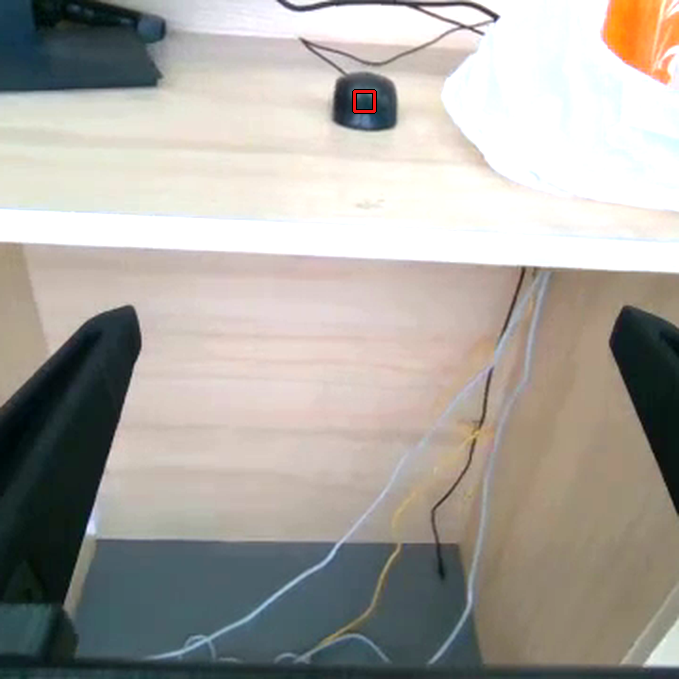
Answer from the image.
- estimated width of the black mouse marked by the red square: 5 centimetres
